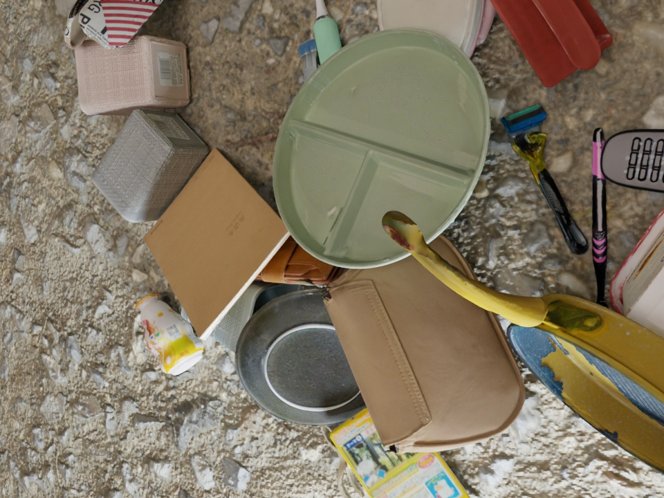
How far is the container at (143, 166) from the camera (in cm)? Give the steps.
Opposite edges: (182, 118), (115, 209)
Physical size parallel to the image plane ≈ 14.1 cm
Size in the image = √((182 - 115)² + (209 - 118)²) = 113 px
Focal length ≈ 630 px
Distance = focal length × physical size / size in the image = 630 × 14.1 / 113 = 78.6 cm
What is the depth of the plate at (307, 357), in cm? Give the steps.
Opposite edges: (280, 295), (329, 425)
Physical size parallel to the image plane ≈ 15.2 cm
Size in the image = √((329 - 280)² + (425 - 295)²) = 139 px
Distance = focal length × physical size / size in the image = 630 × 15.2 / 139 = 68.9 cm
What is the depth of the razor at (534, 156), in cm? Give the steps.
Opposite edges: (520, 110), (583, 254)
Physical size parallel to the image plane ≈ 14.3 cm
Size in the image = √((583 - 520)² + (254 - 110)²) = 157 px
Distance = focal length × physical size / size in the image = 630 × 14.3 / 157 = 57.4 cm
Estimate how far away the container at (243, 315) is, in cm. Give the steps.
Opposite edges: (226, 349), (297, 284)
Physical size parallel to the image plane ≈ 11.4 cm
Size in the image = √((297 - 226)² + (349 - 284)²) = 96 px
Distance = focal length × physical size / size in the image = 630 × 11.4 / 96 = 74.8 cm
